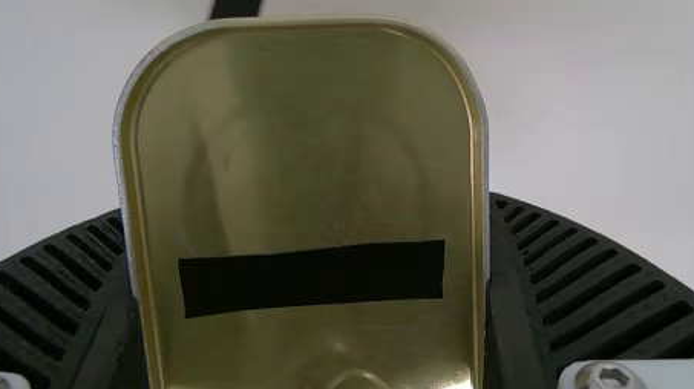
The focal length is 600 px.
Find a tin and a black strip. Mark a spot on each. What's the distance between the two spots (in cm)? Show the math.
Tin: at (302, 178), depth ~ 9.2 cm
Black strip: at (374, 271), depth ~ 9.4 cm
Gap in the image plane ~ 1.8 cm
Depth gap = 9.4 - 9.2 = 0.2 cm
Distance = sqrt(gap in the image plane**2 + depth gap**2) = sqrt(1.8**2 + 0.2**2) = 1.8 cm
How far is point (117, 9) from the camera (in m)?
0.229
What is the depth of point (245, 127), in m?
0.090
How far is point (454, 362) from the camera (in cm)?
9.5
